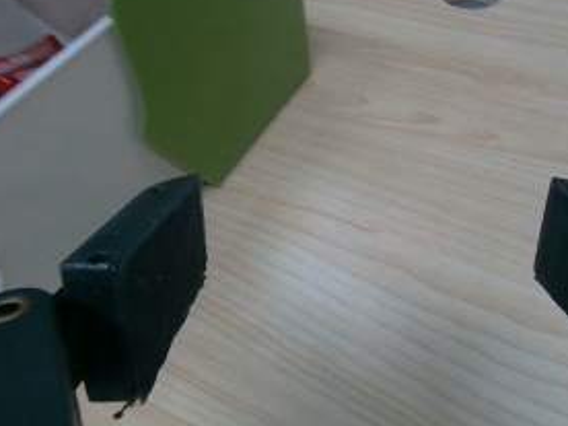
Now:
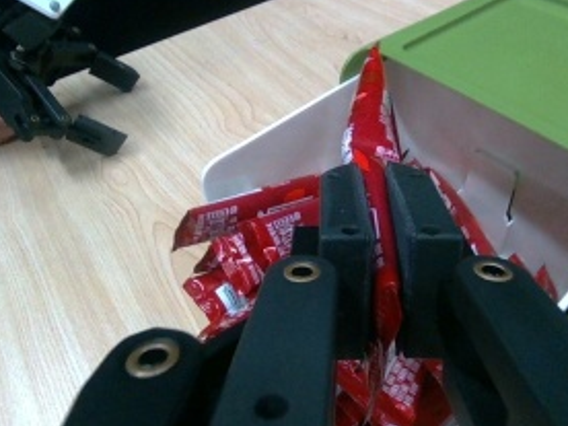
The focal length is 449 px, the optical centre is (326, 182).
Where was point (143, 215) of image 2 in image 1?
out of view
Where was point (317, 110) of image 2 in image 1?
out of view
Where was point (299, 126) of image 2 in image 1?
out of view
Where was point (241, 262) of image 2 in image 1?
out of view
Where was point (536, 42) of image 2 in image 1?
out of view
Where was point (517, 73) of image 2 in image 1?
out of view
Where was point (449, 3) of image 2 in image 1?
out of view
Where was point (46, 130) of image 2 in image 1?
out of view
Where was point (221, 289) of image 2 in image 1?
out of view
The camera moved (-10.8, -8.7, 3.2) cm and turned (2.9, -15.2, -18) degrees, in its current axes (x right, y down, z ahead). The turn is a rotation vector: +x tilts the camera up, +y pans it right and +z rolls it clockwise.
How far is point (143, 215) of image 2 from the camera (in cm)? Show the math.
Same point in image 1: out of view, so can't triangulate
Depth ~ 32.5 cm
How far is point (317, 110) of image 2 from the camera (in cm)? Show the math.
Same point in image 1: out of view, so can't triangulate
Depth ~ 21.7 cm
